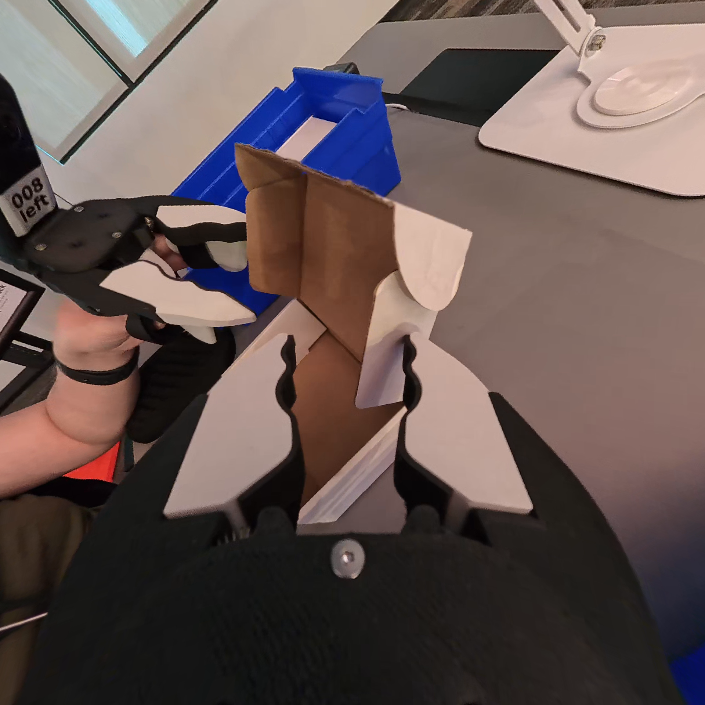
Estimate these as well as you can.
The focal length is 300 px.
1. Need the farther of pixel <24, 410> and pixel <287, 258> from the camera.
Pixel <24, 410>.
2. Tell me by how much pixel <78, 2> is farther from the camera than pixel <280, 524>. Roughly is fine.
64 inches.
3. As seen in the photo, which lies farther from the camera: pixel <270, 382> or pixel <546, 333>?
Pixel <546, 333>.
